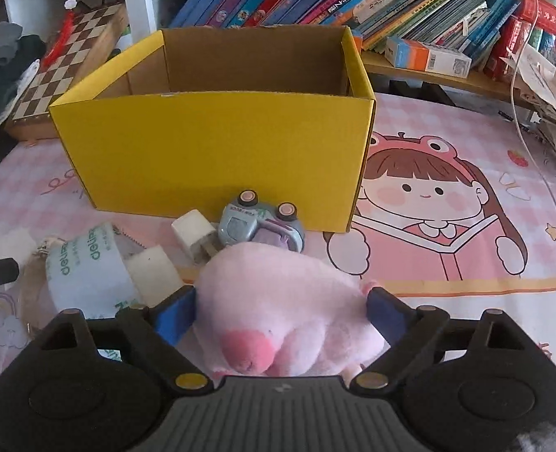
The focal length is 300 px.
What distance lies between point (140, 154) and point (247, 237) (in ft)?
0.33

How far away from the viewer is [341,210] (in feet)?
0.75

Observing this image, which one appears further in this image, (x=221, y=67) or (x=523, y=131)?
(x=523, y=131)

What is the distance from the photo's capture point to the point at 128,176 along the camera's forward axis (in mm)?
224

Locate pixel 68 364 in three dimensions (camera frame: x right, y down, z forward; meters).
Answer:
(-0.048, 0.032, 0.053)

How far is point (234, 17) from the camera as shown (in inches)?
17.32

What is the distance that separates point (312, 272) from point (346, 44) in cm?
25.5

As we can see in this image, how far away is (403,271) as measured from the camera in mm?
222

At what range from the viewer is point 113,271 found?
0.13m

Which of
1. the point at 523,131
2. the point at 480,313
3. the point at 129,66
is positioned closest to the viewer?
the point at 480,313

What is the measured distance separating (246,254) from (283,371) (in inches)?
2.11

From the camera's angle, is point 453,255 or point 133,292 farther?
point 453,255

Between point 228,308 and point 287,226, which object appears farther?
point 287,226

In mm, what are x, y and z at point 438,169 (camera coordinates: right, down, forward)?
(179, -62, 305)

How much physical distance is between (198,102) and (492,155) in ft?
1.22

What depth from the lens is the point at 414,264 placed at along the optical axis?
226mm

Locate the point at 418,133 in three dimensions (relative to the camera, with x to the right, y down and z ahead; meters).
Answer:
(0.181, -0.119, 0.354)

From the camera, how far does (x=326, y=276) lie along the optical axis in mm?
134

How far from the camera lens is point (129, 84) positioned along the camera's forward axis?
10.89 inches

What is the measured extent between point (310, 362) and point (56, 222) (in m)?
0.28

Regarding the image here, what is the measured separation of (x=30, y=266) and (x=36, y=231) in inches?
3.34

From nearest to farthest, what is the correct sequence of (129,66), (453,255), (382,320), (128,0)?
(382,320) → (453,255) → (129,66) → (128,0)

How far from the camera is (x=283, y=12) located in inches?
16.70
